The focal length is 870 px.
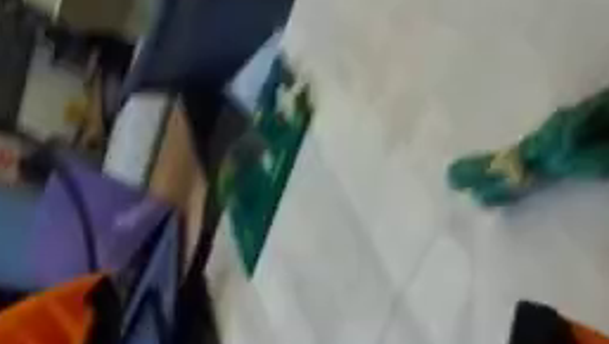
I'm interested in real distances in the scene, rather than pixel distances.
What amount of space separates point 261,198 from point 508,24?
373 millimetres

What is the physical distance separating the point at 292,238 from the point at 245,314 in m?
0.11

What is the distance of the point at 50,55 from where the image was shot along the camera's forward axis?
21.873ft

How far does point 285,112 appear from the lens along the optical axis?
2.514 ft

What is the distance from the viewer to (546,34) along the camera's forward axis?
0.42 m

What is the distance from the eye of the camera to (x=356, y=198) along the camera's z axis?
595mm

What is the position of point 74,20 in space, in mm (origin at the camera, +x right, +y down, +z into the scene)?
(-639, -418, 2464)

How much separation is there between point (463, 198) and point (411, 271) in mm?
59

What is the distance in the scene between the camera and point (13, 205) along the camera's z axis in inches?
124.37

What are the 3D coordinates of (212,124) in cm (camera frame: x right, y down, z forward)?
(-18.8, -9.4, 178.0)

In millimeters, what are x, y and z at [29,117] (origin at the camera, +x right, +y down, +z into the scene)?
(-1998, -389, 6369)

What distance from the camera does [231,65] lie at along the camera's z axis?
5.034 feet

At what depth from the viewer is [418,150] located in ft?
1.70

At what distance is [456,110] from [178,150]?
1.35 m

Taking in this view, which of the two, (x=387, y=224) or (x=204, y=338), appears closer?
(x=387, y=224)

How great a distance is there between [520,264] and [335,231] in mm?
237

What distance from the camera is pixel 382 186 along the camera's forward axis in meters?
0.56

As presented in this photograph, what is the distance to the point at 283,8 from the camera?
138.5cm

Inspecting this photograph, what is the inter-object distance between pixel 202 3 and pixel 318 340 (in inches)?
32.91
